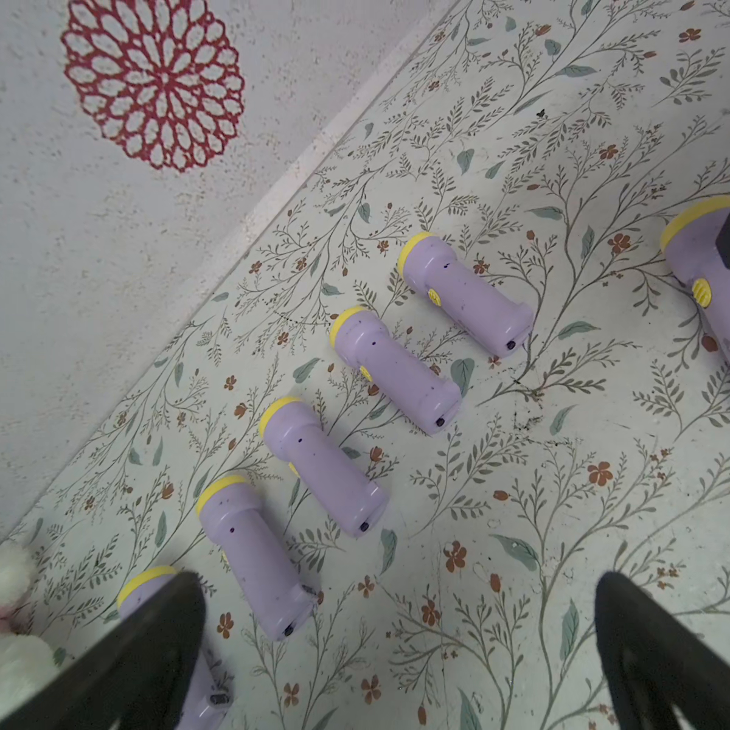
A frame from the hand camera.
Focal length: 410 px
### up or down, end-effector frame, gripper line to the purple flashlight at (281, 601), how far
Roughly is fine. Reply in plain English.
Target offset 18 centimetres down.

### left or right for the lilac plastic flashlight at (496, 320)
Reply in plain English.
It's right for the lilac plastic flashlight at (496, 320).

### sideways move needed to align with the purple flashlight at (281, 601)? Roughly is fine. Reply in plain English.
Probably 8 centimetres to the left.

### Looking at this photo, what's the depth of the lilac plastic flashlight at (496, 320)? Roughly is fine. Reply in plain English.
The lilac plastic flashlight at (496, 320) sits about 29 centimetres away.

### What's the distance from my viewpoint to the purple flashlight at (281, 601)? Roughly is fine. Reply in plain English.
It's roughly 28 centimetres from the lens.

